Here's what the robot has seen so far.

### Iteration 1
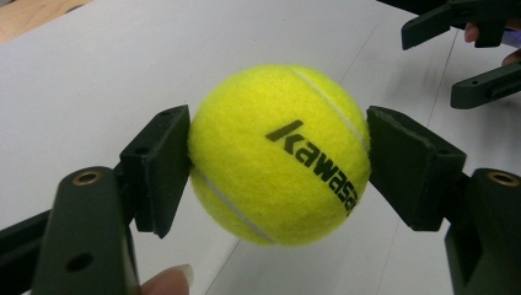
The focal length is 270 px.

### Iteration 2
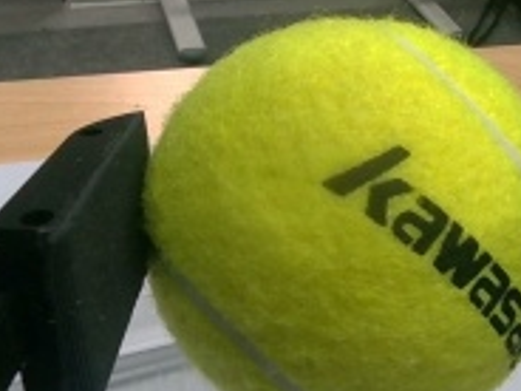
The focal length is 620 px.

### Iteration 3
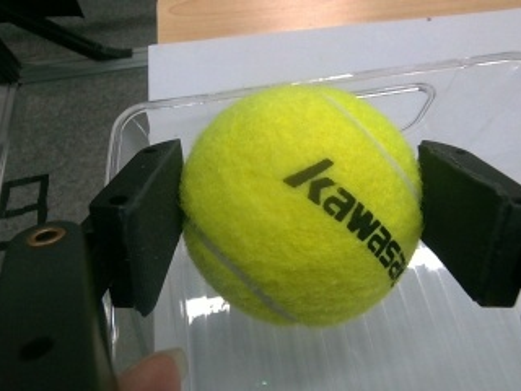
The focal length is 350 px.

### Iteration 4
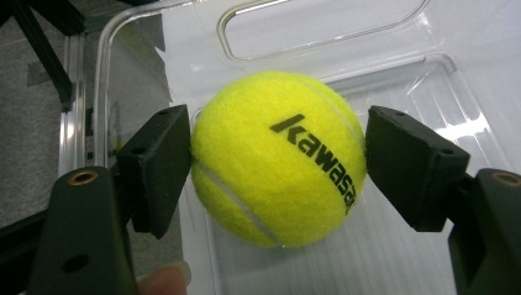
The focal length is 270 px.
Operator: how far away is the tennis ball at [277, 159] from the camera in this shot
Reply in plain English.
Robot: It's roughly 6.8 centimeters from the lens.
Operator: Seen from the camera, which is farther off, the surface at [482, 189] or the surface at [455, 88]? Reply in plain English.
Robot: My answer is the surface at [455, 88].
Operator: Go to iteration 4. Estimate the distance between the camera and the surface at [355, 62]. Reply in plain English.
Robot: It's 15.6 centimeters away.
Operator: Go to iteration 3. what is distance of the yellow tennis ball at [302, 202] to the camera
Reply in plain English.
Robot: Depth: 6.6 centimeters.
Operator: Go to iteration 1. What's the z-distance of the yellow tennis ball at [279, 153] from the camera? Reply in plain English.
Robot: Depth: 6.6 centimeters.
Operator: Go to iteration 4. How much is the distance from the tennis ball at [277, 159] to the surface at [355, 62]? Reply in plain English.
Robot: Roughly 11.4 centimeters.
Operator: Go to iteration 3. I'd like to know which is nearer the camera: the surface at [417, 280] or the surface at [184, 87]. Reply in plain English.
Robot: The surface at [417, 280], by the look of it.
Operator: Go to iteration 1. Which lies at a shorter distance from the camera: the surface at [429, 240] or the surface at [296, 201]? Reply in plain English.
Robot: The surface at [296, 201] sits closer.
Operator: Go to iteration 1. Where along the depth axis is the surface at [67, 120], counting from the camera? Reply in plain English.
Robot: Around 22.0 centimeters.
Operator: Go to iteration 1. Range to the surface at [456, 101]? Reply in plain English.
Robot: It's 19.0 centimeters away.
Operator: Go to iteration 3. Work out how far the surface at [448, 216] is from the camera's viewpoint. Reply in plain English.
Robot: Looks like 8.4 centimeters.
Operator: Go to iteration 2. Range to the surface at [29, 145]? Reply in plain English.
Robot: 36.8 centimeters.
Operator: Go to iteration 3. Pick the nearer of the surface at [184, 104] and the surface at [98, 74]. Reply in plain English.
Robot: The surface at [184, 104] is nearer.
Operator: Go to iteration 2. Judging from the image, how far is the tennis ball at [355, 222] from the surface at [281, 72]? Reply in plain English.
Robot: The distance is about 2.1 centimeters.
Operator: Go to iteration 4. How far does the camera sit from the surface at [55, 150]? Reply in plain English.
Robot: It's 92.4 centimeters away.
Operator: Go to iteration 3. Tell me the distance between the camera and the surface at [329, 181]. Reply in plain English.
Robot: Estimated at 6.6 centimeters.
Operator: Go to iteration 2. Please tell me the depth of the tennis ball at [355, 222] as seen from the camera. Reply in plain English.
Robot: That's 6.6 centimeters.
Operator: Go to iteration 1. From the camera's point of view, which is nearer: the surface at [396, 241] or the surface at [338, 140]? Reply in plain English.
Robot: Closer: the surface at [338, 140]
